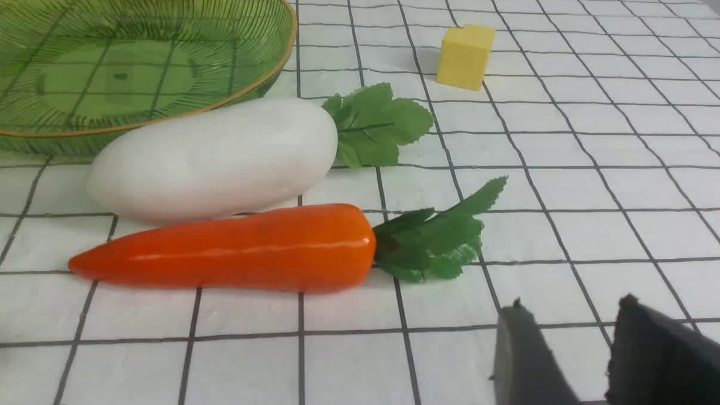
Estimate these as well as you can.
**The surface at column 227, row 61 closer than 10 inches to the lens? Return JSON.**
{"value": false}

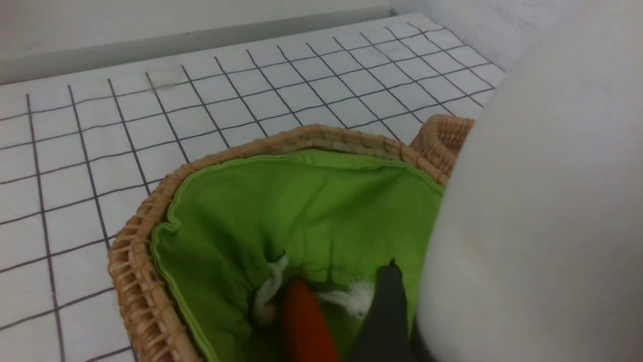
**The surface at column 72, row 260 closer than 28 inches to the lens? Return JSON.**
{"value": true}

